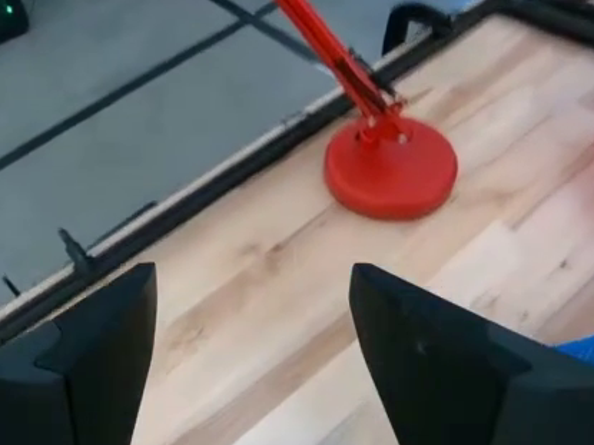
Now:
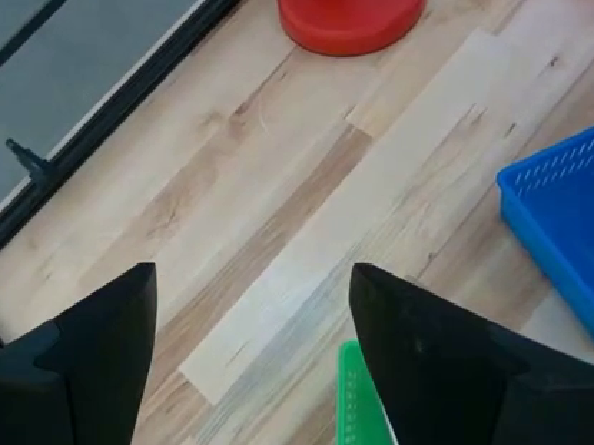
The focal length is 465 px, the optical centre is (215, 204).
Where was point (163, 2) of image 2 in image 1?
[204, 121]
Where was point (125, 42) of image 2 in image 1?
[161, 148]
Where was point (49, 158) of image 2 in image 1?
[93, 254]
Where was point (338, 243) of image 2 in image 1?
[352, 394]
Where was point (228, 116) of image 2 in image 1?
[265, 250]
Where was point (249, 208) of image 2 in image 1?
[273, 341]
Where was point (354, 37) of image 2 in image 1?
[388, 206]
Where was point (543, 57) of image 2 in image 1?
[554, 258]
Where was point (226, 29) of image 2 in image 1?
[275, 173]
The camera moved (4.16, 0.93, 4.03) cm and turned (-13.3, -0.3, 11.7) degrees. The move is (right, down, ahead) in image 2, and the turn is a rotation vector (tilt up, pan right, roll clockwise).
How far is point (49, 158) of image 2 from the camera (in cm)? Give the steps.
In image 1: (93, 254)
Lens distortion: small
Corrected for the turn = (93, 254) rotated by (13.3, 0.3, -11.7) degrees = (98, 170)
Shift in x = 98 - 49 = 49 px
Pixels from centre = 98 - 215 = -117 px
Depth = (focal length * move right - pixels from centre * move ahead) / shift = (465 * 4.16 - (-117) * 4.03) / 49 = (1934.4 - (-471.51)) / 49 = 2405.91 / 49 = 49.1 cm
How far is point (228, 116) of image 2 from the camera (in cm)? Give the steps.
In image 1: (265, 250)
Lens distortion: small
Corrected for the turn = (265, 250) rotated by (13.3, 0.3, -11.7) degrees = (265, 131)
Shift in x = 265 - 228 = 37 px
Pixels from centre = 265 - 215 = 50 px
Depth = (focal length * move right - pixels from centre * move ahead) / shift = (465 * 4.16 - 50 * 4.03) / 37 = (1934.4 - 201.5) / 37 = 1732.9 / 37 = 46.8 cm
